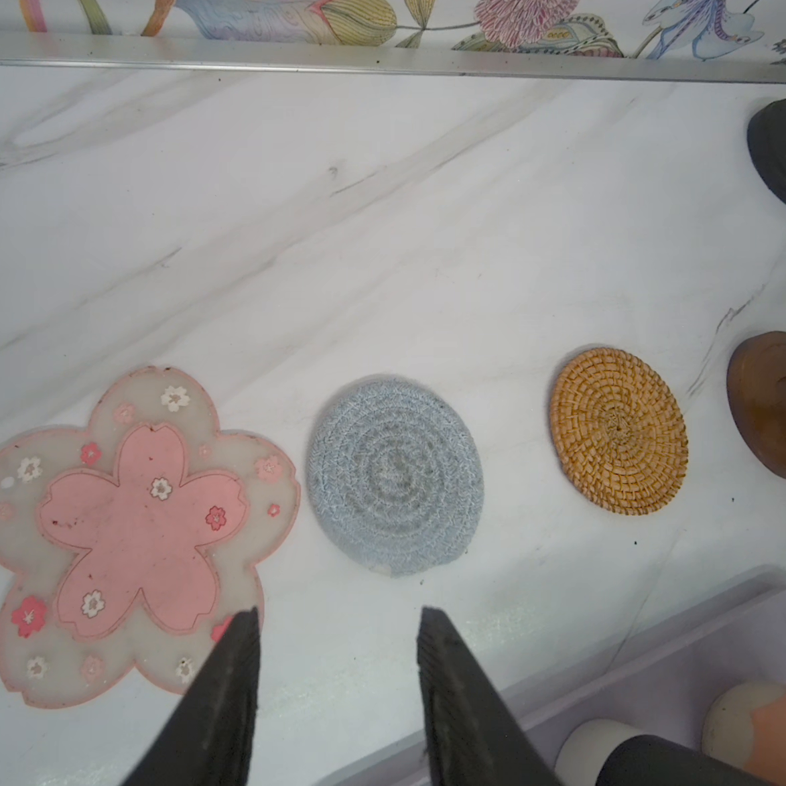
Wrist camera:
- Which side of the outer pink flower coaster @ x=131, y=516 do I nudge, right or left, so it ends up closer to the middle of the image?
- Left.
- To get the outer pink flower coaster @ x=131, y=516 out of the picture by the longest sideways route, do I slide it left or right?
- Right.
